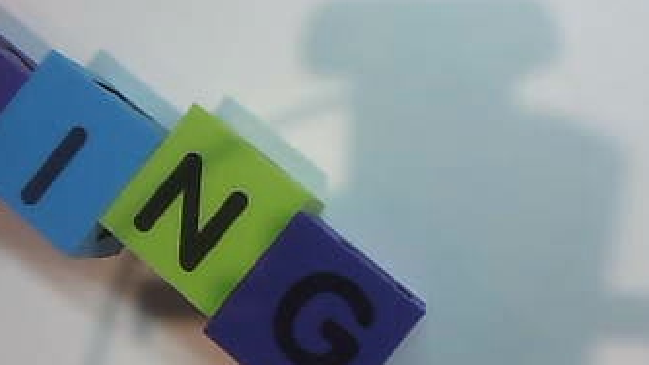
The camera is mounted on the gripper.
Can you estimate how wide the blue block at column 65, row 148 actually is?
About 48 millimeters.
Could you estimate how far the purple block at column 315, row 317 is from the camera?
About 273 millimeters.
